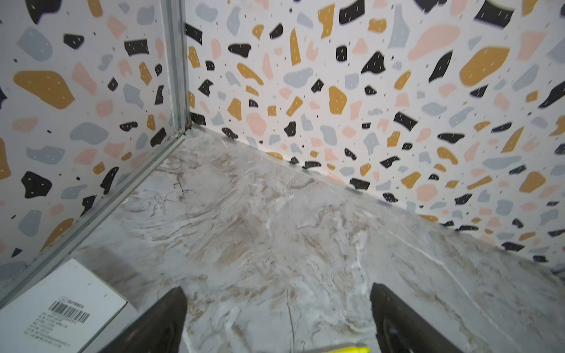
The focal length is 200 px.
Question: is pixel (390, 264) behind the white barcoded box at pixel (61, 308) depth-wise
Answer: Yes

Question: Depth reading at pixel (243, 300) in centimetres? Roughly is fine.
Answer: 31 centimeters

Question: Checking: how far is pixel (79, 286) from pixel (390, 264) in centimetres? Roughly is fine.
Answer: 52 centimeters

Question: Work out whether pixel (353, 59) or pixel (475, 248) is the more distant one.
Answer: Pixel (475, 248)

